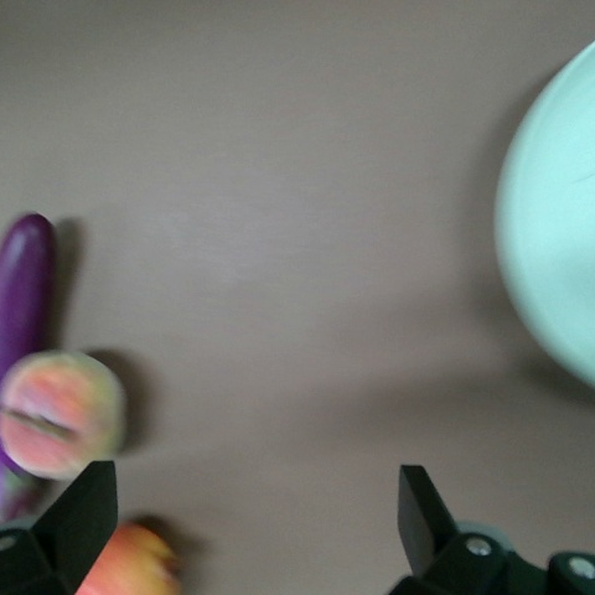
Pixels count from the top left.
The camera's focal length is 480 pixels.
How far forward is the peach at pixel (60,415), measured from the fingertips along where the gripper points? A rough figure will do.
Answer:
About 5 inches.
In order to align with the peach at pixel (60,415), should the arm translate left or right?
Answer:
For the peach at pixel (60,415), it's left.
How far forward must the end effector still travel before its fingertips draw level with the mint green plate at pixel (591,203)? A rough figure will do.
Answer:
5 inches or so.
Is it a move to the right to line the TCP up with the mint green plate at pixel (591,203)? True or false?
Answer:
true
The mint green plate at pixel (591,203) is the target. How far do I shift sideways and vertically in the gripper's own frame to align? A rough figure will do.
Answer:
It's 7 inches to the right and 4 inches up in the gripper's frame.
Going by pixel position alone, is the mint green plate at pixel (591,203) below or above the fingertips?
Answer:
In the image, the mint green plate at pixel (591,203) is above the fingertips.
